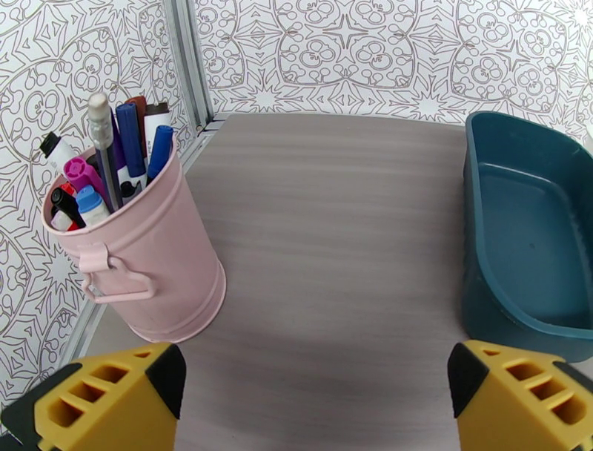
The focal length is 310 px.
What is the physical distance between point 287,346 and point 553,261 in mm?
244

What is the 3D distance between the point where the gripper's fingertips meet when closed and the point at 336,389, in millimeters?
92

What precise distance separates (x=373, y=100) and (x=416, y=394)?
38.2cm

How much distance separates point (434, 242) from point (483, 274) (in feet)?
0.334

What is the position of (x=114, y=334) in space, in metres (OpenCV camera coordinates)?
(-0.144, 0.086, 0.188)

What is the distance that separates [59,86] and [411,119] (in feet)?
1.501

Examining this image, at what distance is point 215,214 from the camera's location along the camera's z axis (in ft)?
0.914

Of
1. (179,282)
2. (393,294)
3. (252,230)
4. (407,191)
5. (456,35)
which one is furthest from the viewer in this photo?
(456,35)

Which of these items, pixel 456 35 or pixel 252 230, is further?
pixel 456 35

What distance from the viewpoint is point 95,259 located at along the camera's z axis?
0.373 ft

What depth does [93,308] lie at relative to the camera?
9.37 inches

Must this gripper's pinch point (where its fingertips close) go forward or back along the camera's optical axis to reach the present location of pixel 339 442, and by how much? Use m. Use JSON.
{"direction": "forward", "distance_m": 0.050}

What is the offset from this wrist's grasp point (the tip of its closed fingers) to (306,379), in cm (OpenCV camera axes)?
(-0.1, 4.7, 8.0)

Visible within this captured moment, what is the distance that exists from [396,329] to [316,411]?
75mm

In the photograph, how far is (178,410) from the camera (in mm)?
85

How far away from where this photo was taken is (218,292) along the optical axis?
0.206 meters

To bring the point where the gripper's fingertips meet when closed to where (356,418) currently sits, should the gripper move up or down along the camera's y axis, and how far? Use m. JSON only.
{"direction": "down", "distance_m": 0.065}

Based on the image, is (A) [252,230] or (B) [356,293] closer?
(B) [356,293]

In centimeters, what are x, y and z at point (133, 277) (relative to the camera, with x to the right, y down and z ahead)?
(-8.3, 2.7, 13.2)

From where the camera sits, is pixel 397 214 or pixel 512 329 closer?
pixel 512 329

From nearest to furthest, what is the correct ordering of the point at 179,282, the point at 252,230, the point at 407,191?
the point at 179,282 < the point at 252,230 < the point at 407,191

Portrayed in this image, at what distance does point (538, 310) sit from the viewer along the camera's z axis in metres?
0.181

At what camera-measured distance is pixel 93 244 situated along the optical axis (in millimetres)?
111

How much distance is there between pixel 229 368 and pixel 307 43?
0.388 meters

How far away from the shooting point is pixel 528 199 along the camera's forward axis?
269 mm

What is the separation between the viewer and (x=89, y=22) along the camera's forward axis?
0.675 ft

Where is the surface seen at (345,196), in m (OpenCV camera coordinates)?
(0.038, -0.022, 0.287)
